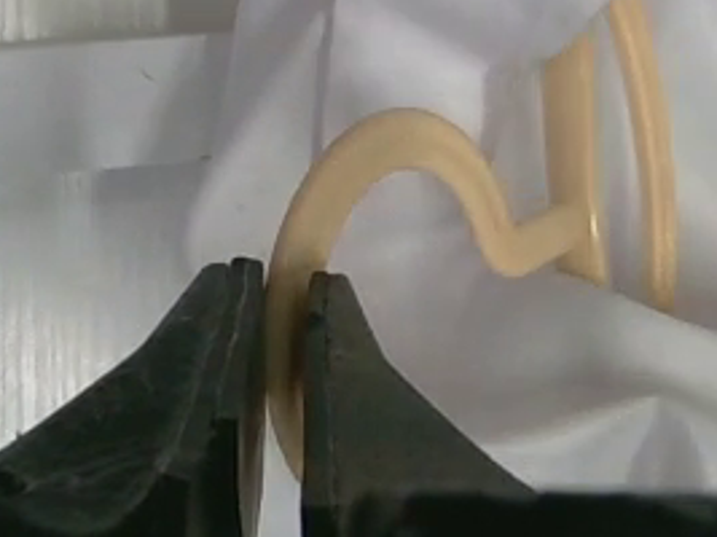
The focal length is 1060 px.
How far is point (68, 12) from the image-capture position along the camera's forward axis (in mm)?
241

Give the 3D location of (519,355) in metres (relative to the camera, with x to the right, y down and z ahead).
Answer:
(0.033, 0.017, 0.218)

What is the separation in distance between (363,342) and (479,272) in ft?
0.366

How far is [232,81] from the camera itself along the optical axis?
0.221m

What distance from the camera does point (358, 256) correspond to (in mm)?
213

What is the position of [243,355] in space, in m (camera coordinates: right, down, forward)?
(-0.012, 0.009, 0.114)

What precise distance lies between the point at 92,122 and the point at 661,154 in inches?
5.21

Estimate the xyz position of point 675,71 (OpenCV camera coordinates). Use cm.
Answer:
(8.0, -5.0, 26.5)

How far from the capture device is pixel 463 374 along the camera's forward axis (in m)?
0.218

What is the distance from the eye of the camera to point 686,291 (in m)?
0.269

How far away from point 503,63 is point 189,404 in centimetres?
13.6

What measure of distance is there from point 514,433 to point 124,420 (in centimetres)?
12.5

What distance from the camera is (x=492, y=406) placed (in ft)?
0.696

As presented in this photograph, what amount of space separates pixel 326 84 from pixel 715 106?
0.115 meters

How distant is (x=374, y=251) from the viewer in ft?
0.704

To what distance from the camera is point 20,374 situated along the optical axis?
10.24 inches

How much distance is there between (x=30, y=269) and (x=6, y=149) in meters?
0.036

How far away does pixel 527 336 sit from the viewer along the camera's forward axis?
0.219 m
